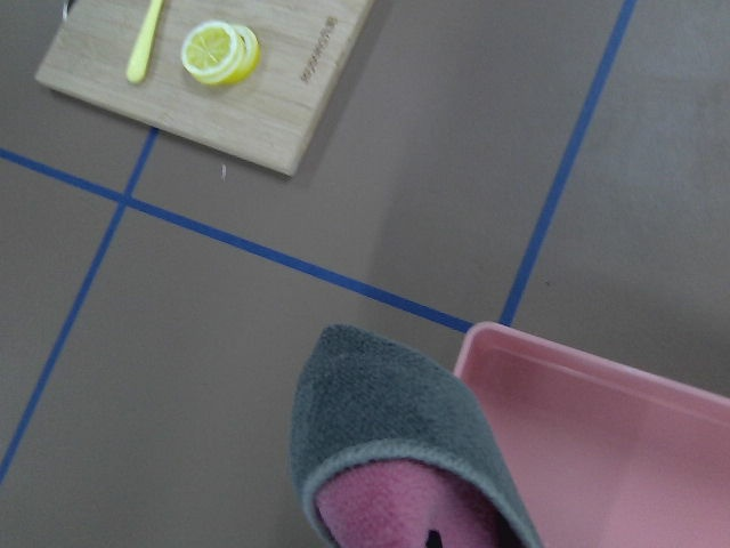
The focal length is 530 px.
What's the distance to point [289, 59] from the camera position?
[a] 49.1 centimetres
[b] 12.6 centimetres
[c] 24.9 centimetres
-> a
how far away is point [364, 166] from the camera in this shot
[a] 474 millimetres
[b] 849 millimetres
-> a
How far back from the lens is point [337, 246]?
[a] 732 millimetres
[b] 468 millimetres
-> b
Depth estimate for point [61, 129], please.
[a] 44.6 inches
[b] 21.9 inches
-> b
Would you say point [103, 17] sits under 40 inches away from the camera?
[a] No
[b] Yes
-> b
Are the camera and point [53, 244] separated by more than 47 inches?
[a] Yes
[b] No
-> b
